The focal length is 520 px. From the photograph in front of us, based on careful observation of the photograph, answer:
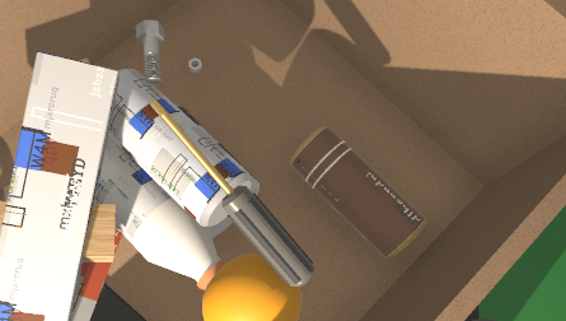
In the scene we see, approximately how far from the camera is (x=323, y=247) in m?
0.506

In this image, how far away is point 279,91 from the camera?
561 mm

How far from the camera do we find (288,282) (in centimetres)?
34.1

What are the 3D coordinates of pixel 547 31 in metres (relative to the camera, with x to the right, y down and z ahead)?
(0.180, -0.087, 0.371)

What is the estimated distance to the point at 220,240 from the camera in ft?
1.636

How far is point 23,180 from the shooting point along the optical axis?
31.7 cm

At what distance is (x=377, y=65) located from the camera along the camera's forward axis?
1.788 ft

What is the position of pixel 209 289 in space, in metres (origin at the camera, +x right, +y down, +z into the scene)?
(-0.051, 0.089, 0.350)

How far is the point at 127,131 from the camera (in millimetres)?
381

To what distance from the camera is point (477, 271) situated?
0.290 meters

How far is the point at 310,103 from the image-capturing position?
1.835 feet

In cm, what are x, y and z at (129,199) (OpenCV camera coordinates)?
(-11.9, 3.0, 39.5)
